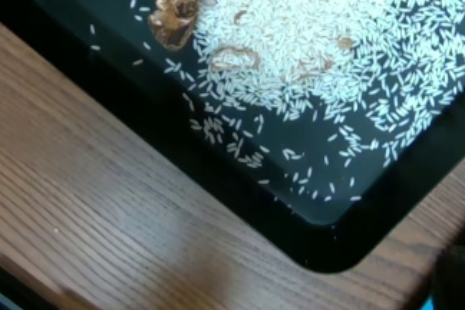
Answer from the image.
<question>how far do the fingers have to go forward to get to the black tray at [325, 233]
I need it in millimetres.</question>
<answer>153</answer>
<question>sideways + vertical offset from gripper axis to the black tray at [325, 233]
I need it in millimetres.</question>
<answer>69 to the right, 129 down</answer>
